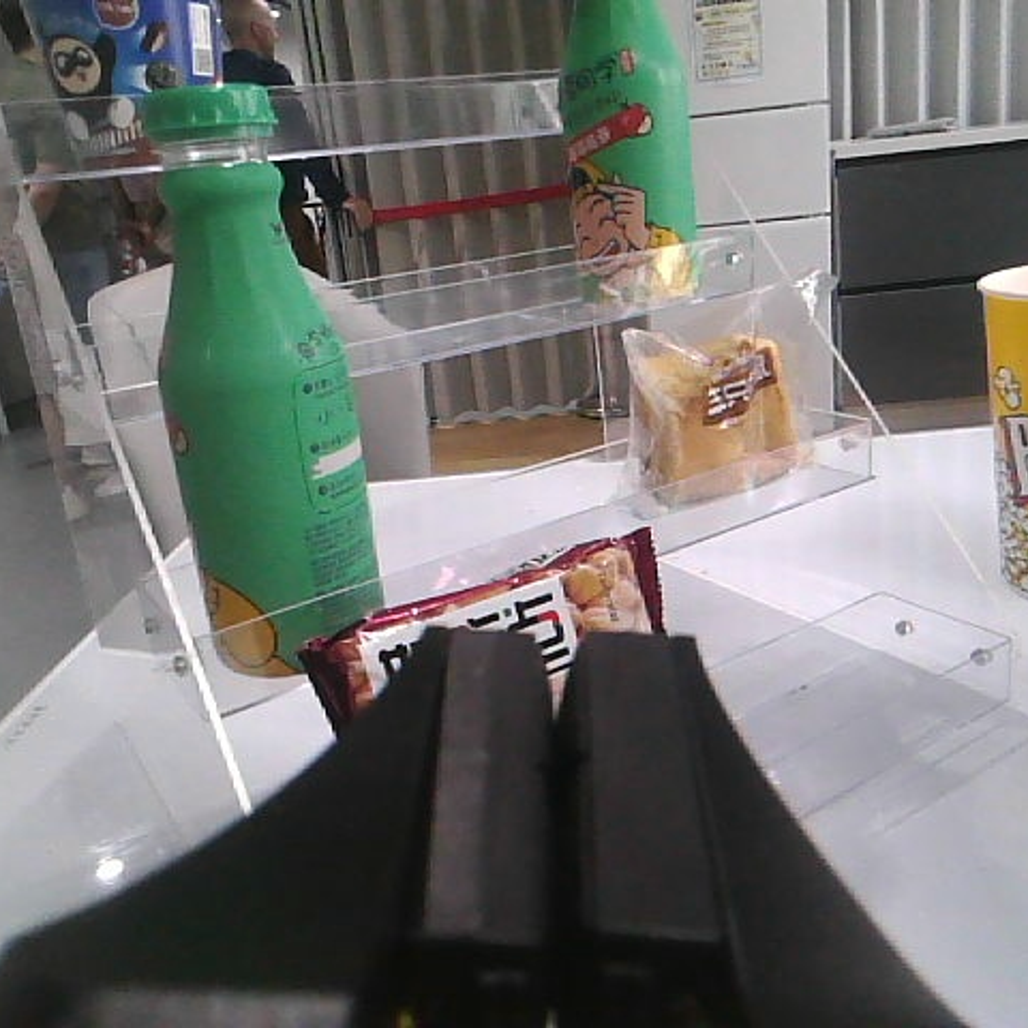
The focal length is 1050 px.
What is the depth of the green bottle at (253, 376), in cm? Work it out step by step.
True size ≈ 6.4 cm
Edges: (161, 393), (347, 360)
Apparent size = √((347 − 161)² + (393 − 360)²) = 189 px
Distance = focal length × true size / apparent size = 1050 × 6.4 / 189 = 35.6 cm
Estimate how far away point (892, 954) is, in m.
0.070
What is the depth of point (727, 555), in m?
0.714
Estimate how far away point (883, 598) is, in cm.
62.3
